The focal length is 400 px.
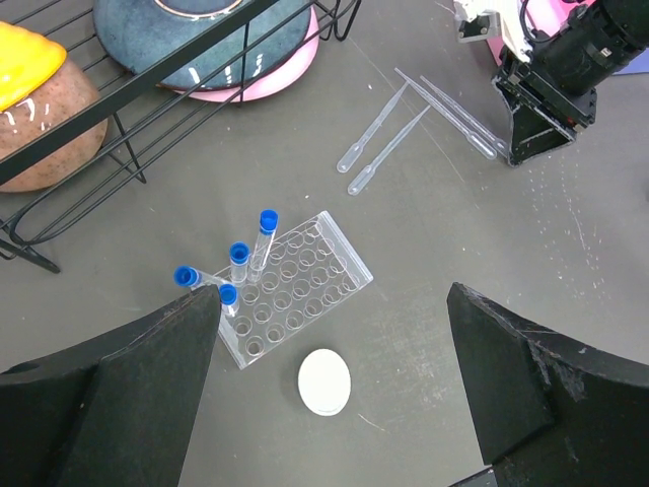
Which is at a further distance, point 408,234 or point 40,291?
point 408,234

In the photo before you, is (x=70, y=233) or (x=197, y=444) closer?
(x=197, y=444)

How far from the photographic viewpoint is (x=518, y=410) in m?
0.092

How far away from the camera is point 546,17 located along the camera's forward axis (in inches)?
21.33

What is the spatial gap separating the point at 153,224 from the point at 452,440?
328 mm

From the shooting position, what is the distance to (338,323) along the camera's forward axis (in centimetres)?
35.9

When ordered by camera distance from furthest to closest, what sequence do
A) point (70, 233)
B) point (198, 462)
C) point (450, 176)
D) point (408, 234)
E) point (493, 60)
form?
point (493, 60)
point (450, 176)
point (408, 234)
point (70, 233)
point (198, 462)

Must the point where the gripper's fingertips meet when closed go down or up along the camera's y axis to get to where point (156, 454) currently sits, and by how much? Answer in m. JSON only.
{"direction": "down", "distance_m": 0.033}

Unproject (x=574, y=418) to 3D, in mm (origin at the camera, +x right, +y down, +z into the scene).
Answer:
(44, 31, 70)

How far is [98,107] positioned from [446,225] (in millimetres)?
321

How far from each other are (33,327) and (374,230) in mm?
303

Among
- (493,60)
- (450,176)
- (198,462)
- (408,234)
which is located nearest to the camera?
(198,462)

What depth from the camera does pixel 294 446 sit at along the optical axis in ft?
1.051

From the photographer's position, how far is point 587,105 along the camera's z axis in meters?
0.359

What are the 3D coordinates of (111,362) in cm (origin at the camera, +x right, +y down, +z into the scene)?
(-4.4, 2.4, 7.9)

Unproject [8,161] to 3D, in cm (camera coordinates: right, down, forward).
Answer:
(-16.4, -4.2, 20.0)

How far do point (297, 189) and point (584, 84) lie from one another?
27.5cm

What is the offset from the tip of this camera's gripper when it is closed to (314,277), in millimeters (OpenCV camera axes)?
(-15, 11, 217)

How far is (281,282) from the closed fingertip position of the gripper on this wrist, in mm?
214

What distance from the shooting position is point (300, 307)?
355 millimetres

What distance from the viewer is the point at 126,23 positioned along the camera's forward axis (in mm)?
358

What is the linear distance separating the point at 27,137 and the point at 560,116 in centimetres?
44.5

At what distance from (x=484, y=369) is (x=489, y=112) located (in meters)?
0.434

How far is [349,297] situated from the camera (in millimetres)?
368

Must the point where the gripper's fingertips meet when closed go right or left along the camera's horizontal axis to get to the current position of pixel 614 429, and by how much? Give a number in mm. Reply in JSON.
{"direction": "right", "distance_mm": 43}

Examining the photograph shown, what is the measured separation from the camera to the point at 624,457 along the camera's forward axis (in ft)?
0.200

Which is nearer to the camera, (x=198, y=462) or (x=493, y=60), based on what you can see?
(x=198, y=462)
